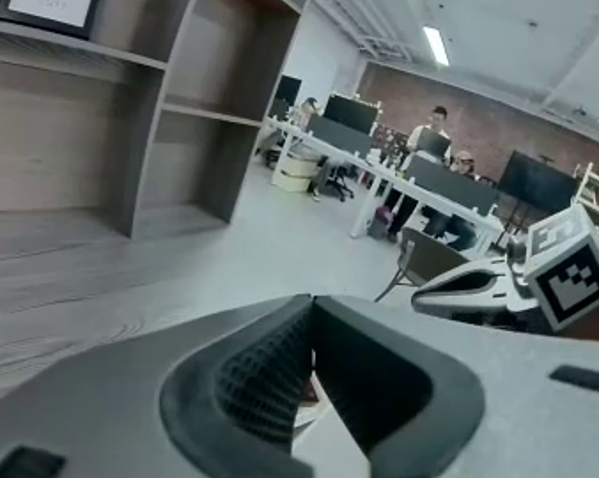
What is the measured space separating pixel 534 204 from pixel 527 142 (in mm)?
1006

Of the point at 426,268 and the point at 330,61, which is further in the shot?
the point at 330,61

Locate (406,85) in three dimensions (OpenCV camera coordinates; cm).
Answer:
(196.6, -268.5, 406.0)

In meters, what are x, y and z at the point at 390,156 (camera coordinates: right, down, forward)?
(0.926, -0.803, 2.511)

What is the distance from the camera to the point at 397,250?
285.8 cm

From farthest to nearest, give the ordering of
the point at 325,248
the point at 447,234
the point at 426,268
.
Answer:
1. the point at 447,234
2. the point at 325,248
3. the point at 426,268

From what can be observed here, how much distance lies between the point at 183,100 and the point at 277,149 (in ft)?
11.33

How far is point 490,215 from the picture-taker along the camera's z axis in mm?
2118

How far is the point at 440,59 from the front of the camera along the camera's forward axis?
3.07 meters

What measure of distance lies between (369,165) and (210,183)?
1990 mm

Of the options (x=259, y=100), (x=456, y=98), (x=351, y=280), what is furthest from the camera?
(x=456, y=98)

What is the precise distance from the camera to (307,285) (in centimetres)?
59.7

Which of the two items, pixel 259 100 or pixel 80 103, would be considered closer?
pixel 80 103

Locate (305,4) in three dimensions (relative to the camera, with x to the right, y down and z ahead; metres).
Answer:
(0.011, -0.509, 0.441)

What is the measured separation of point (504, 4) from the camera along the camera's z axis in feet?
5.27

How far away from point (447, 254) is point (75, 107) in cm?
155.8

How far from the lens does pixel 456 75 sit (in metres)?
3.60

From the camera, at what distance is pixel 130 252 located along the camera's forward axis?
46.6 cm

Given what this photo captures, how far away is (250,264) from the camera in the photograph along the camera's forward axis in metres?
0.59

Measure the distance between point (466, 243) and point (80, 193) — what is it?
308.5 cm

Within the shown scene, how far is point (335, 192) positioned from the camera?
375.4 centimetres

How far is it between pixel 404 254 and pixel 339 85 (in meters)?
4.20
